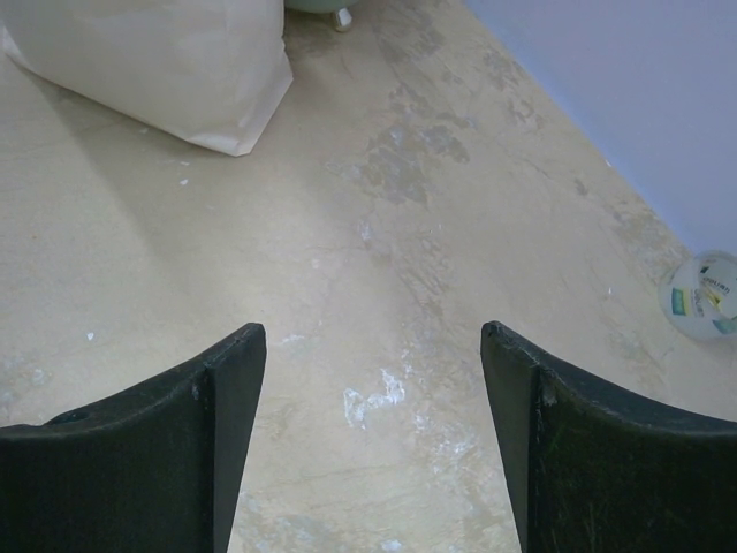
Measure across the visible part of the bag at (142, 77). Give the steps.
True span ≈ 23.6 cm
Edge pixels: (44, 77), (291, 77)
Apparent span = 291 - 44 = 247 px
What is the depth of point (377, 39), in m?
0.574
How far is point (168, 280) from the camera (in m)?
0.399
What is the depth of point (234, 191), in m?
0.447
